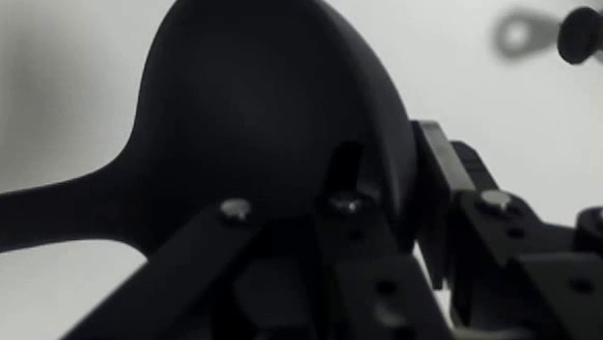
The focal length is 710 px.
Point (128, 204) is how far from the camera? ~20.7 cm.
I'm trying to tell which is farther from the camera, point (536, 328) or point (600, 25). Point (600, 25).
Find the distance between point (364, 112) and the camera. ~16.4 cm.
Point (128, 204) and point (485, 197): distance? ~11.2 cm.
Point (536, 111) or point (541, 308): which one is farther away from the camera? Point (536, 111).
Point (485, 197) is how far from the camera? ~13.4 cm.
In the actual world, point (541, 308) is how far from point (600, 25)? ~22.8 cm.
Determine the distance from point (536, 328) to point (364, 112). ~7.3 cm.
